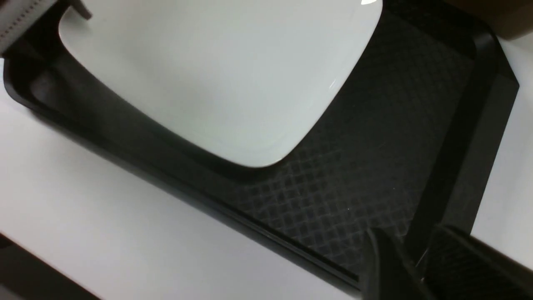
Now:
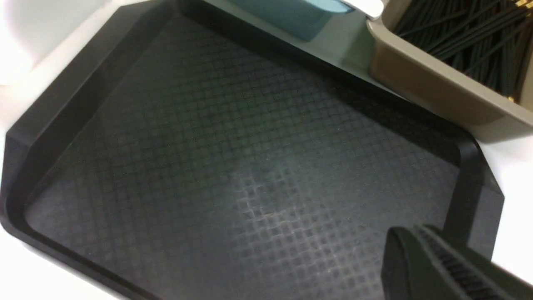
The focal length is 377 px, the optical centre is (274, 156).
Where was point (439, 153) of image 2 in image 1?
[453, 46]
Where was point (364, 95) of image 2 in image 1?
out of view
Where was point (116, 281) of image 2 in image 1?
[121, 150]
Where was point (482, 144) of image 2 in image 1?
[502, 40]
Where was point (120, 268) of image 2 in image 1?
[125, 139]
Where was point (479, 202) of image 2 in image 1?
[492, 90]
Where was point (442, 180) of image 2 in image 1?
[454, 72]
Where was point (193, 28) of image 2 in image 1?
out of view
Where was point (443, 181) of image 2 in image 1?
[455, 74]
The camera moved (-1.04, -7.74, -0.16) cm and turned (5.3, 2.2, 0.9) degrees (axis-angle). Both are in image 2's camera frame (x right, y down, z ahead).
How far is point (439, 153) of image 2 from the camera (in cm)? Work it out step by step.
In image 1: (453, 46)
Lens distortion: small
With the camera's turn undone = (453, 46) rotated by (-5.3, -2.2, -0.9) degrees = (430, 82)
Shift in y = 82 - 153 = -71 px
Pixels from centre = 82 - 156 = -74 px
Depth = (focal length * move down - pixels from centre * move ahead) / shift = (377 * (-7.74) - (-74) * (-0.16)) / (-71) = (-2917.98 - 11.84) / (-71) = -2929.82 / (-71) = 41.3 cm
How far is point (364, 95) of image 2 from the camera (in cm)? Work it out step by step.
In image 1: out of view, so can't triangulate
Depth ~ 43.0 cm
